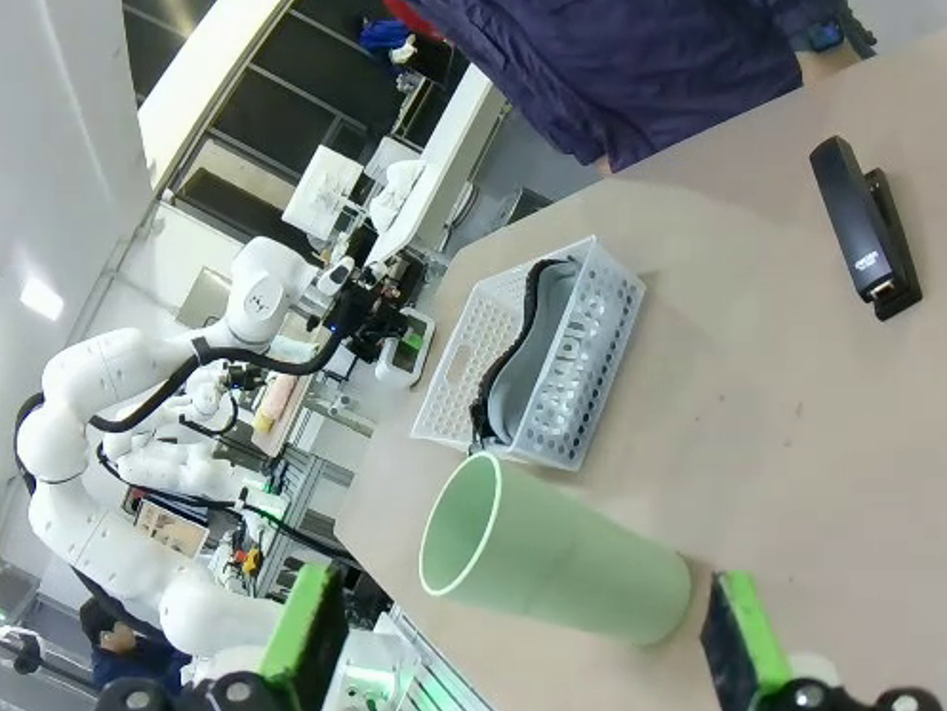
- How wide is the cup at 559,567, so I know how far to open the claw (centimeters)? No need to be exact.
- 7 cm.
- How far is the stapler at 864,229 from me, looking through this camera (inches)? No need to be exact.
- 14 in.
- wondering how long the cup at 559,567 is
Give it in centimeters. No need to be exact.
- 17 cm.
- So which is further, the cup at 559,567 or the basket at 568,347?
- The basket.
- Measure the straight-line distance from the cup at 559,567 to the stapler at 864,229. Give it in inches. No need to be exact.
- 10 in.
